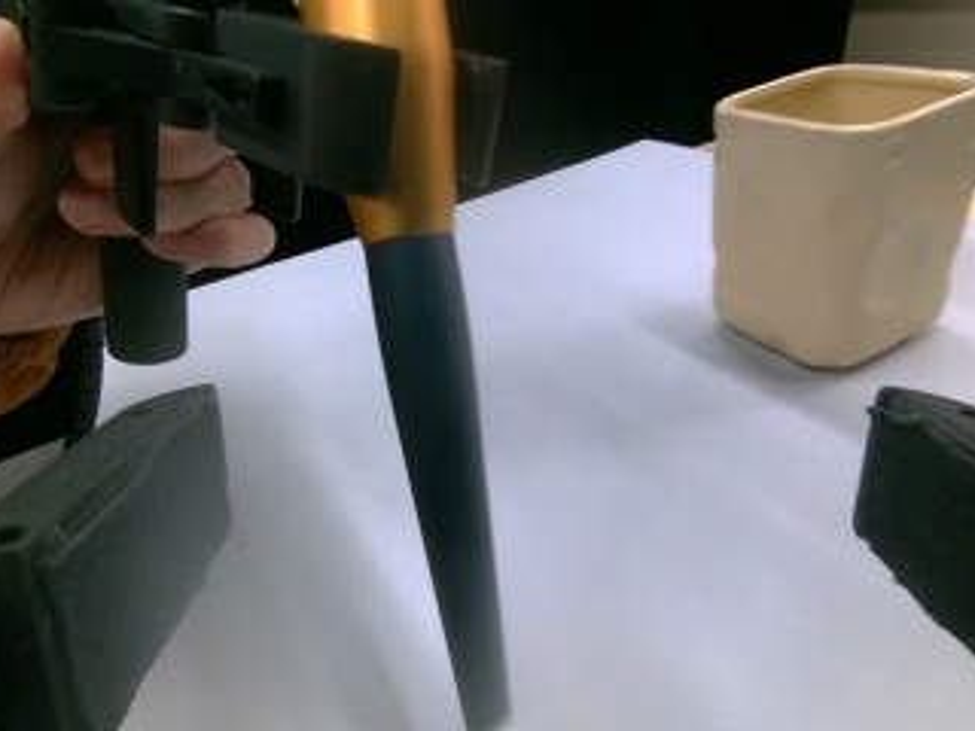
After trading the spots of the copper ferrule and the cup, which way would the cup have moved in the picture, left or right? left
In image pixels, stepping by dx = x of the copper ferrule minus x of the cup moves you which way, right or left? left
If they were exactly equal in size, which would fill less of the frame: the cup or the copper ferrule? the cup
